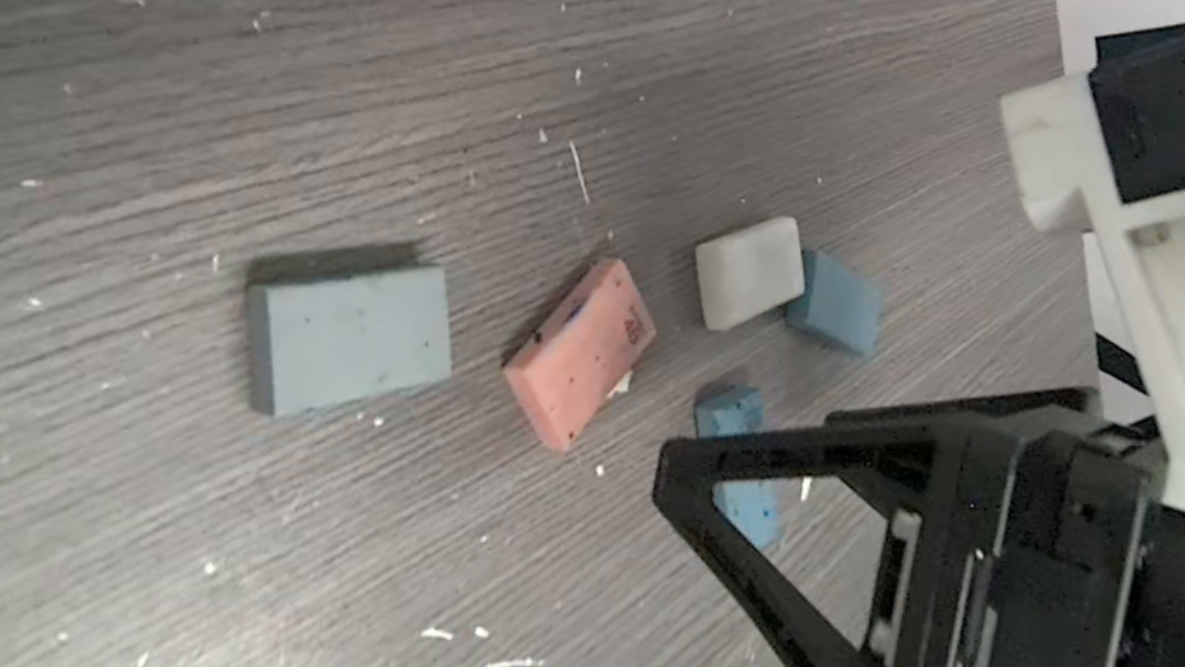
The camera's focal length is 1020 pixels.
Would pulling the grey eraser at column 346, row 340 toward the pink eraser at column 578, row 355 mean dragging it to the left in the image?
A) no
B) yes
Answer: A)
For a person standing opposite the camera and facing it, which side of the grey eraser at column 346, row 340 is the pink eraser at column 578, row 355 on from their point of view, right or left?
A) right
B) left
Answer: B)
